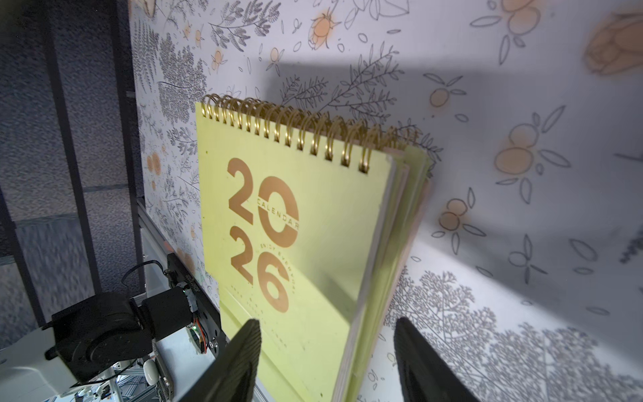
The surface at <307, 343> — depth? 12.8 cm
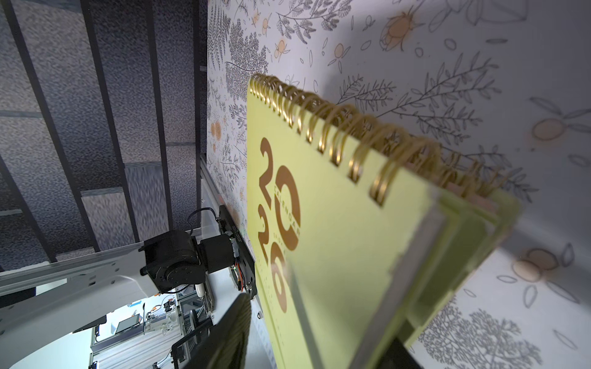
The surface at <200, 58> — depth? 49.0 cm
